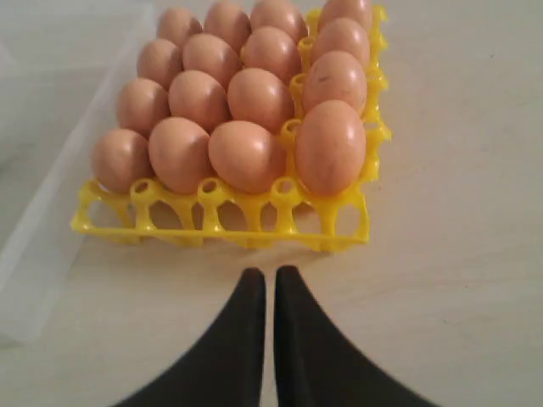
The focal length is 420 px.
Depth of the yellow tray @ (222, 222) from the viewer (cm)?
That's 28.7 cm.

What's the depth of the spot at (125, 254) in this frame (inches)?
Maybe 11.7 in.

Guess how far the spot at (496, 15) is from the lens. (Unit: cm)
It's 38.4 cm away.

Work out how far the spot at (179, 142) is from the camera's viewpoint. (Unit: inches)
Looks like 10.4 in.

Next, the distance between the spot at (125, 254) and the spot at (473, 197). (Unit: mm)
That's roughly 239 mm.

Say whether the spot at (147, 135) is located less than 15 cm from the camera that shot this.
No

